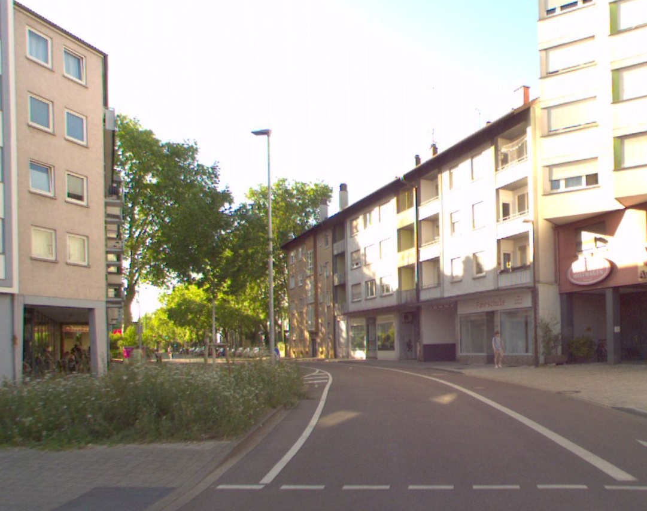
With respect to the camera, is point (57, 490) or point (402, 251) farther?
point (402, 251)

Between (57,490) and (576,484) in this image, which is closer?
(576,484)

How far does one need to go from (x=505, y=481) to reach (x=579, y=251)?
23.0 meters

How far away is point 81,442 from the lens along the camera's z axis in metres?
9.40

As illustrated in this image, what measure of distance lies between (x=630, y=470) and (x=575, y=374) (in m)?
15.0

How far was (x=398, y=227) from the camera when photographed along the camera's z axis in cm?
4290

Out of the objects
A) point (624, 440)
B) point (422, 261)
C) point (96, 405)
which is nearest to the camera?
point (624, 440)

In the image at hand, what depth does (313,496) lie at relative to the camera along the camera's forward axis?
6.25 meters

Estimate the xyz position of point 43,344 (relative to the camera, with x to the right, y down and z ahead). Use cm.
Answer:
(-1518, 520, 3643)

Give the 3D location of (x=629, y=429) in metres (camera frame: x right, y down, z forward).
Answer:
(5.76, 3.18, 9.77)

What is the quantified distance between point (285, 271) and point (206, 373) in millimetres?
67350

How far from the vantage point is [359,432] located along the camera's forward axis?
1018 cm

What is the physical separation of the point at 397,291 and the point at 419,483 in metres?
36.1

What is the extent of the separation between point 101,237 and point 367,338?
22.9 meters

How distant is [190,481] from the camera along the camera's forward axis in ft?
23.7

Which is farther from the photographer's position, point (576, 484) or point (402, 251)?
point (402, 251)

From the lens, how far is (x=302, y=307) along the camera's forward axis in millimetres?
64383

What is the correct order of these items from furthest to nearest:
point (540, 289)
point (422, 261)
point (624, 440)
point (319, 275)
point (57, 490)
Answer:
point (319, 275) → point (422, 261) → point (540, 289) → point (624, 440) → point (57, 490)

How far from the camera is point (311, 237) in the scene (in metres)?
61.2

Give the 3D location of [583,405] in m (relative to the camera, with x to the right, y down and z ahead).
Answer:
(6.58, 3.68, 13.44)

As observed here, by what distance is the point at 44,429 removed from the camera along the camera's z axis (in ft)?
32.0

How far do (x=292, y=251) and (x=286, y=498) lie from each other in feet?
208

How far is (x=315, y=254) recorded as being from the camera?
60143 mm
